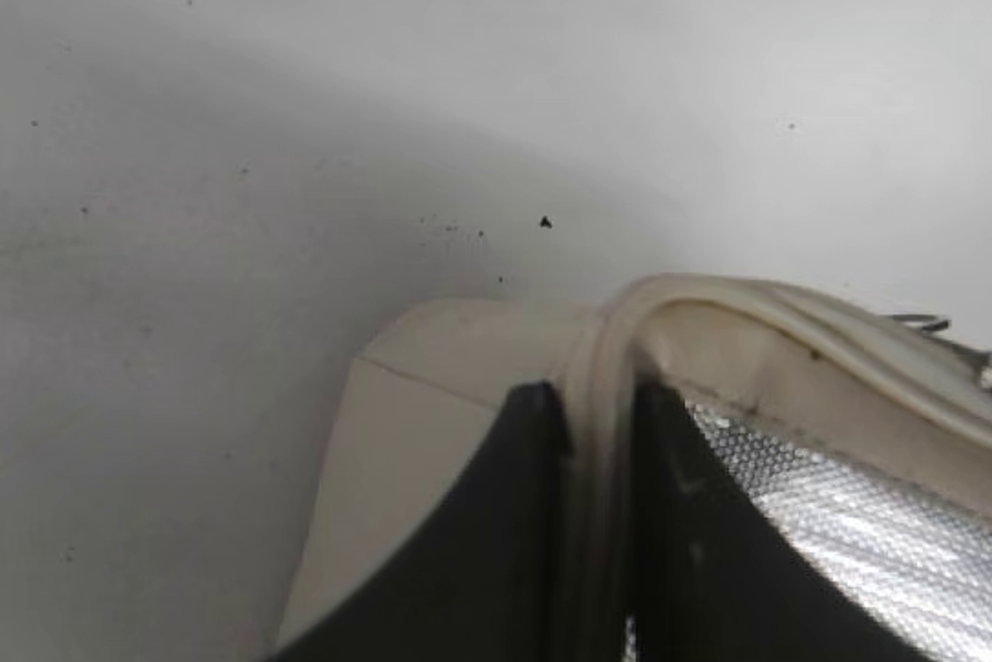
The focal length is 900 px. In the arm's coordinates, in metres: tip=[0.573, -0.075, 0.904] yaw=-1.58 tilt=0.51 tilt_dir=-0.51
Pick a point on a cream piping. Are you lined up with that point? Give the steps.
Cream piping: at (605, 417)
Going straight down, the gripper lands at: (592, 478)
Gap right in the image ~ -0.002 m
Gap up in the image ~ 0.010 m
Image right, in the arm's axes = (cos(yaw), sin(yaw)) = (cos(-1.58), sin(-1.58)) = (-0.009, -1.000)
Image up, in the arm's axes = (-sin(yaw), cos(yaw)) = (1.000, -0.009)
Move = gap right * image right + gap up * image up = -0.002 * (-0.009, -1.000) + 0.010 * (1.000, -0.009) = (0.010, 0.002) m
Goal = tip + move = (0.573, -0.075) + (0.010, 0.002) = (0.583, -0.073) m
Length of the move = sqrt(0.010**2 + 0.002**2) = 0.010 m
Lined up (within 0.02 m)? 0.010 < 0.02, so yes
